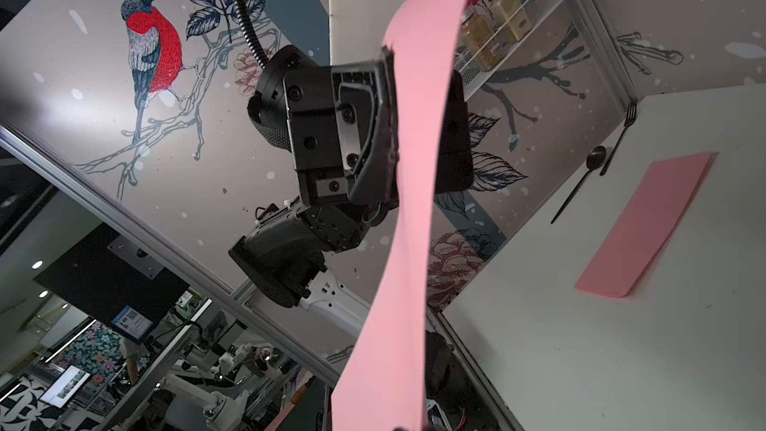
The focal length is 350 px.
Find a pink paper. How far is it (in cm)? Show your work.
Location: (663, 193)
Endpoints: (624, 209), (668, 236)
Apparent size = sqrt((668 - 624)^2 + (236 - 209)^2) = 52 px
Real size: about 9.4 cm
Depth = focal length * real size / apparent size = 350 * 9.4 / 52 = 63.3 cm
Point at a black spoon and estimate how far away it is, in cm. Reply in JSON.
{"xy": [598, 154], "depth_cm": 79.5}
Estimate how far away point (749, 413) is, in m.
0.363
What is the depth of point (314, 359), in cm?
86.4
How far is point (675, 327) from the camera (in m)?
0.468
